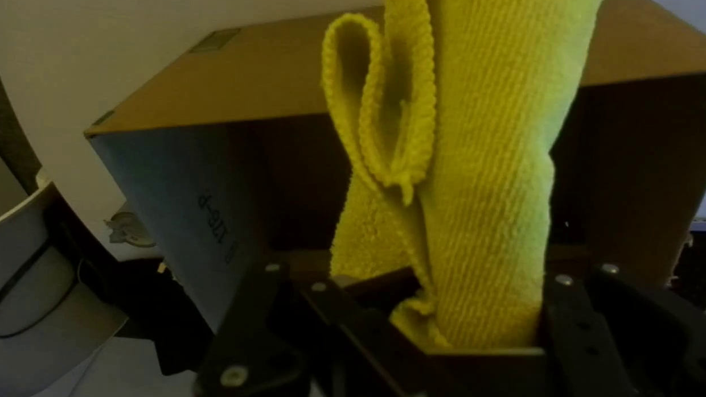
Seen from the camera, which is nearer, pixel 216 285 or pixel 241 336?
pixel 241 336

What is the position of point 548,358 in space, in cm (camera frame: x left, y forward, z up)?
(-4.0, 8.6, -3.3)

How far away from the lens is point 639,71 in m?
0.253

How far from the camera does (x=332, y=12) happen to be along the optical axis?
510 mm

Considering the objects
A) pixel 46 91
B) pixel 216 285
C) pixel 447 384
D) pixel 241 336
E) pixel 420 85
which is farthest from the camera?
pixel 46 91

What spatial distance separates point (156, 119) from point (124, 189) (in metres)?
0.081

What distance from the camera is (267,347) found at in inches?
3.70

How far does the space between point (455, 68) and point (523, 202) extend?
3.9 cm

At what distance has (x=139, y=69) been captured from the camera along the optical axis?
61.5 cm

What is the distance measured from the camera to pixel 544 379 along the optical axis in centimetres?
8.2

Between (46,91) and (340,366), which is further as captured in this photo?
(46,91)

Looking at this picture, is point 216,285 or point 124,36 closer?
point 216,285

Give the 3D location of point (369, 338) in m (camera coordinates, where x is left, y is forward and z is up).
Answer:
(-0.004, 0.094, -0.032)

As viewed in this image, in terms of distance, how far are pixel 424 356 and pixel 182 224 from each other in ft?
1.347

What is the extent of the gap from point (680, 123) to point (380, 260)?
0.305 m

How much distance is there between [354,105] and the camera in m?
0.140

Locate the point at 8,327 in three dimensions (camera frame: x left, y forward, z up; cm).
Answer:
(68.0, 82.8, -25.6)

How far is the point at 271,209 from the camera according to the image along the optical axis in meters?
0.669

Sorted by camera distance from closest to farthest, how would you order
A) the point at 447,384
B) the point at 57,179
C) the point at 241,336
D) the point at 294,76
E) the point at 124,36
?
the point at 447,384
the point at 241,336
the point at 294,76
the point at 124,36
the point at 57,179

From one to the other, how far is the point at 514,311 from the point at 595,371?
2.4 cm

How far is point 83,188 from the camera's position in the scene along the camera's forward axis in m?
0.794

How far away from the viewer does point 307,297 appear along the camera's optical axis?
0.370 ft

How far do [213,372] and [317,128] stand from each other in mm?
530
